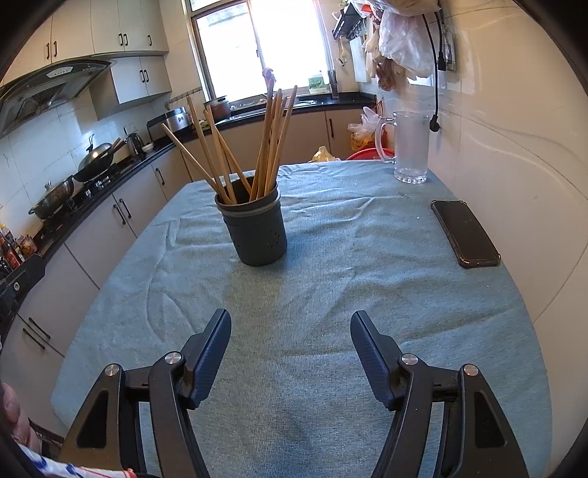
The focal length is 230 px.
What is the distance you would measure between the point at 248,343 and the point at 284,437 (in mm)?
108

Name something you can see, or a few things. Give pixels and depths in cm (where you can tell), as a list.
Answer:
- tabletop (330, 293): 25.9 cm
- black phone (464, 232): 27.5 cm
- dark cylindrical chopstick holder (257, 232): 27.4 cm
- clear glass mug (409, 147)
- wooden chopsticks (269, 147): 26.9 cm

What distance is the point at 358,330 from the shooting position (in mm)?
106

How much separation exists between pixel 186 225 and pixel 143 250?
0.357ft

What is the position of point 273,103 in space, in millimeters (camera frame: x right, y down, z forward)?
(-21, -193, 244)

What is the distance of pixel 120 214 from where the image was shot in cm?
94.4

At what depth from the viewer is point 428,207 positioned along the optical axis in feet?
1.16

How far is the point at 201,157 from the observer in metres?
1.49

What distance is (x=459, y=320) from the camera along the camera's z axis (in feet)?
0.63

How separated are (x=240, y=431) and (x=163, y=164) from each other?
1.59 m

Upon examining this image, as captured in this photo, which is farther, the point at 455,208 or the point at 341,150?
the point at 341,150

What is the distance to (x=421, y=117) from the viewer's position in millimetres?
338

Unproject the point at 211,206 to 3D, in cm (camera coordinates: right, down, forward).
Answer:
(-17.7, -10.8, 48.3)

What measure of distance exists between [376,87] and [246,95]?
122.4cm

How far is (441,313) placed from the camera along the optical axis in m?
0.20

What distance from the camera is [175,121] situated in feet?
4.34

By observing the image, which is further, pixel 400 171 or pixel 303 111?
pixel 303 111
